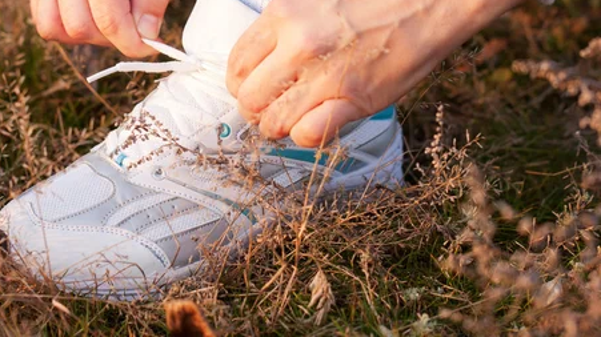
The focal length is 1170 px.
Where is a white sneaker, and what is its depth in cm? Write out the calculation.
Position in the image: (183, 175)
Endpoints: (15, 255), (391, 107)
Size in the image = √((391 - 15)² + (255 - 107)²) = 404 px
Real size ≈ 24.9 cm
Depth = focal length · real size / size in the image = 1170 · 24.9 / 404 = 72.1 cm
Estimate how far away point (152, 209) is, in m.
0.724
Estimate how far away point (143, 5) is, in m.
0.776
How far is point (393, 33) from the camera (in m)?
0.639
